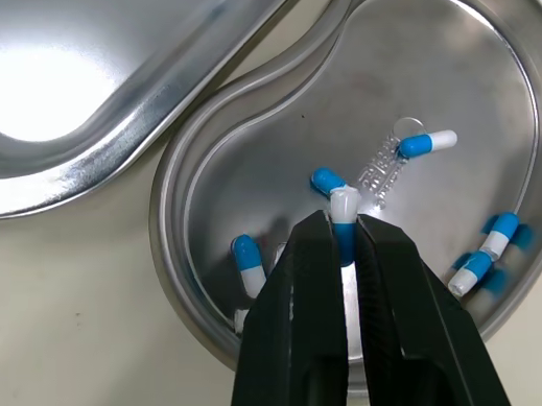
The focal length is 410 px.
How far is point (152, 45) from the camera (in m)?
0.14
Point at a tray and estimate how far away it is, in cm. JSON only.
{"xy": [433, 39], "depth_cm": 17.1}
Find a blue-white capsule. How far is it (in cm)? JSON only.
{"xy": [420, 145], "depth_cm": 15.4}
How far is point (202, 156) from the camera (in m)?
0.13
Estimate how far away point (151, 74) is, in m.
0.14
